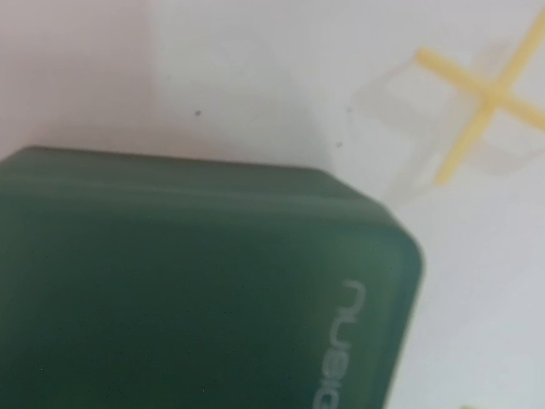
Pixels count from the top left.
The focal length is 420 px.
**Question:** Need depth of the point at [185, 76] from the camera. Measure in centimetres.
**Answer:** Looks like 7.2 centimetres.

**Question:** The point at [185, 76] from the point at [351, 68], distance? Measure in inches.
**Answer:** Roughly 1.1 inches.

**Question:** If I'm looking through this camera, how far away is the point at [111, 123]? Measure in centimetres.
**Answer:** 7.1 centimetres from the camera.

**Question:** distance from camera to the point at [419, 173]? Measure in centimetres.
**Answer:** Roughly 8.9 centimetres.

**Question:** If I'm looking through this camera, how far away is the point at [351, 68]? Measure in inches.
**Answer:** I'd say 3.1 inches.

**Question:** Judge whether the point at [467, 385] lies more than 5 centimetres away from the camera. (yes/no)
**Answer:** yes

